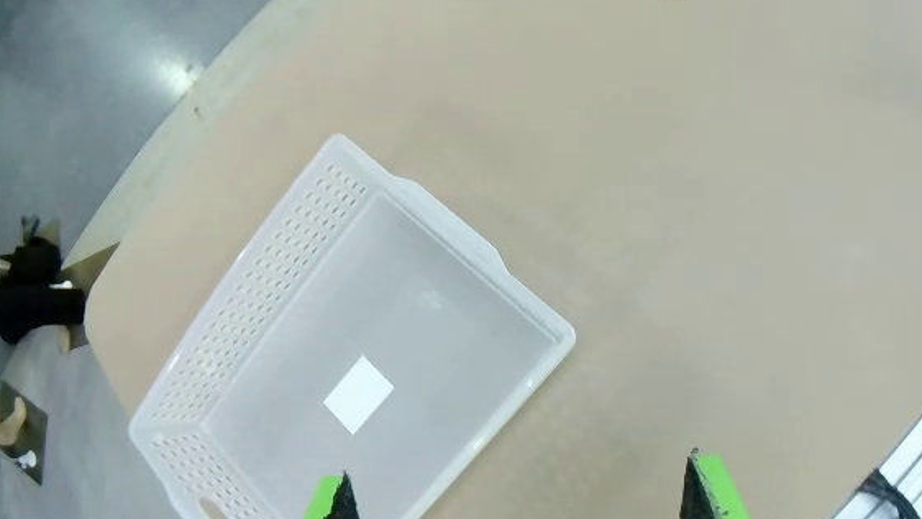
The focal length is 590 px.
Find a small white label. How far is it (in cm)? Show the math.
Position in the image: (356, 394)
Endpoints: (341, 380), (375, 411)
Apparent size = √((375 − 341)² + (411 − 380)²) = 46 px
True size ≈ 3.6 cm
Distance = focal length × true size / apparent size = 590 × 3.6 / 46 = 46.2 cm
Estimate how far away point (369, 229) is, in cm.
44.8
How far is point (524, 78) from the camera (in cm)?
43.2
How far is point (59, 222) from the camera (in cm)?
163.8
